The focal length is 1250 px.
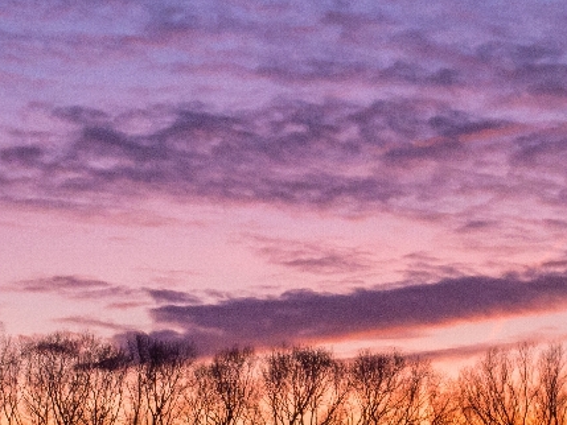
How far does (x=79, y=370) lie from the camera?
4731 cm

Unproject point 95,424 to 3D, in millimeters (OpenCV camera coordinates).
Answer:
(-7080, 8030, 47146)

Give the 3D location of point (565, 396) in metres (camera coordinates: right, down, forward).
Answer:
(15.18, 9.95, 66.21)

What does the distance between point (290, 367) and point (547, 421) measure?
18.3m

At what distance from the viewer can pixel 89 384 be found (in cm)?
4721

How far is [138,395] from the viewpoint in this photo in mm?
49032

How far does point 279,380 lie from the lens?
54388mm

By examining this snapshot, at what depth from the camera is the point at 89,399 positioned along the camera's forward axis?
4705 centimetres

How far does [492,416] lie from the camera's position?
65798mm

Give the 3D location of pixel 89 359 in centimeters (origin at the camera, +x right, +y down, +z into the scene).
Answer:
(-741, 565, 4782)

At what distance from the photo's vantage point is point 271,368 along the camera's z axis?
178ft

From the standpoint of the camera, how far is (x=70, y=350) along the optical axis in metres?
47.5

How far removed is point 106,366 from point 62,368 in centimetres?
196

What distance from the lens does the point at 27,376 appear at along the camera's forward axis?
46677 mm
